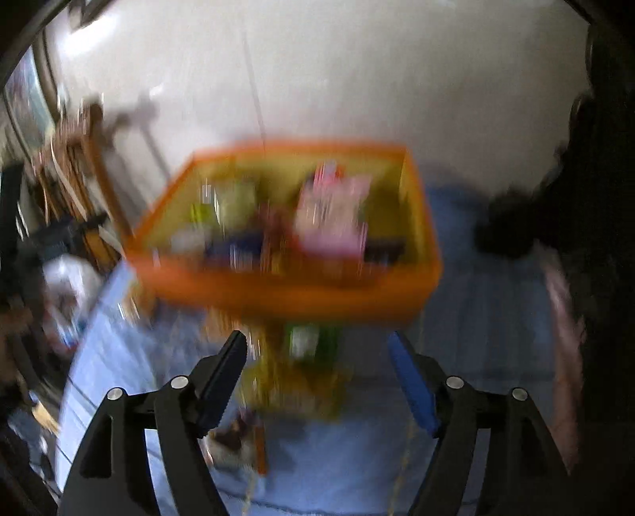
**I want to know how far the spot at pixel column 431, row 152 is from the camera. (in cm) Tell me briefly.**
Around 31.3 cm.

**How far into the scene is the spot at pixel column 221, row 323, counting from the camera? (in cm) Tell me briefly.**
Maybe 26.7 cm.

**Please report the distance between the lens and the spot at pixel column 363, row 87. (in cm) Tell me briefly.**
That's 26.0 cm.

